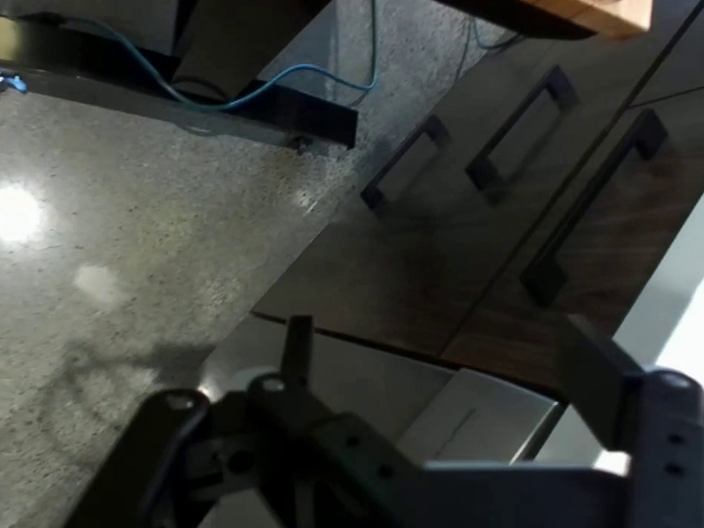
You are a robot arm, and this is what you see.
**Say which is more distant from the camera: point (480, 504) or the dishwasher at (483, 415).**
the dishwasher at (483, 415)

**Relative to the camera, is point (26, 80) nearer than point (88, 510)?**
no

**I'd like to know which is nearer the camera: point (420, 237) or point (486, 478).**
point (486, 478)

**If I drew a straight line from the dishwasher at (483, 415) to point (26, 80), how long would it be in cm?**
88 centimeters

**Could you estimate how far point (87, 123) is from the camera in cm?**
96 centimeters

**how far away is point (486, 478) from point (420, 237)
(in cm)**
64 centimeters

